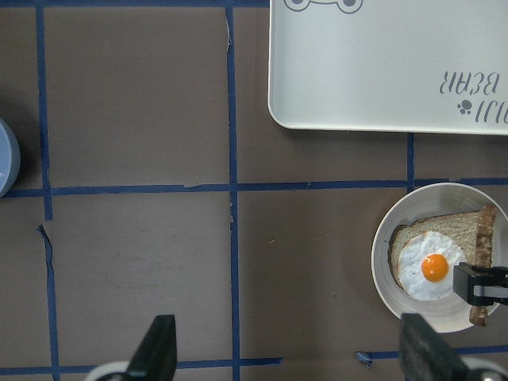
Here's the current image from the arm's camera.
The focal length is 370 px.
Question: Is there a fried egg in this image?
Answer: Yes

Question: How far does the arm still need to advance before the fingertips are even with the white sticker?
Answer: Not visible

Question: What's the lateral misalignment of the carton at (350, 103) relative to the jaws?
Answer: Not visible

